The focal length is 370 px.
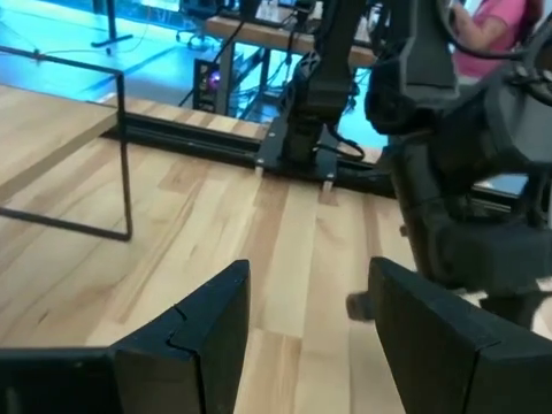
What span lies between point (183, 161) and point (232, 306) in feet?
1.688

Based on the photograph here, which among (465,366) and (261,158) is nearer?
(465,366)

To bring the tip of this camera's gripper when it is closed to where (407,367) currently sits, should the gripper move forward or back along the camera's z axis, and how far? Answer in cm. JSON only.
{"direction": "back", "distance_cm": 2.8}

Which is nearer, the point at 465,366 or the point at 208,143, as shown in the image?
the point at 465,366

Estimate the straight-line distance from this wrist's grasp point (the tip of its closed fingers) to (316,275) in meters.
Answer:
0.306

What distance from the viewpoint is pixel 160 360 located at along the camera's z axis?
46 mm

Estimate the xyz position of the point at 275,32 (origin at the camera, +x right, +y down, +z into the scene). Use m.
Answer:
(-0.003, -0.799, 1.711)

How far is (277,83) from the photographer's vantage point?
2.787 m

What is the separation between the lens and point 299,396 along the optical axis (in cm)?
29.0

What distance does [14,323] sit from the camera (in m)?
0.301

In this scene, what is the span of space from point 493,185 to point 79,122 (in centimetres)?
64.6

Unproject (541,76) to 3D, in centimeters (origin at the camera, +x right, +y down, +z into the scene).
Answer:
(16.8, -8.3, 23.5)

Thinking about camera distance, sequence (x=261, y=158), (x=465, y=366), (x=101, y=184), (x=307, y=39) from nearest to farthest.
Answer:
(x=465, y=366) → (x=101, y=184) → (x=261, y=158) → (x=307, y=39)

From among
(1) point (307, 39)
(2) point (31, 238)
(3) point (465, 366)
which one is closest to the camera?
(3) point (465, 366)

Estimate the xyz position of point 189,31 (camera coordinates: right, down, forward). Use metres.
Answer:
(-0.936, -1.889, 4.008)

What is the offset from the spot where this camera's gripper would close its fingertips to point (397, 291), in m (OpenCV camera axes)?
(0.018, -0.001, -0.024)

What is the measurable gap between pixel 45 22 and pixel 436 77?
15.188 ft

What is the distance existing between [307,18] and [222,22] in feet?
1.450

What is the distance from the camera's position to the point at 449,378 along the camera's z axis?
0.065 meters

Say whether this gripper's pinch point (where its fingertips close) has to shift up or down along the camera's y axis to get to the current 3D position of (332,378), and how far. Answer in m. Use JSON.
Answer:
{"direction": "down", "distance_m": 0.123}

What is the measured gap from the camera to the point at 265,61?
8.669 feet

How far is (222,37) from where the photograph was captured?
5.766ft

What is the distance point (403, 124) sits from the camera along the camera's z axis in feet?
0.992

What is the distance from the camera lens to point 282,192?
1.776 feet

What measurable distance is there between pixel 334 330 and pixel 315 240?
0.133m

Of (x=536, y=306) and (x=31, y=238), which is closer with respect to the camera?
(x=536, y=306)

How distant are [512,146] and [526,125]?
1.9 cm
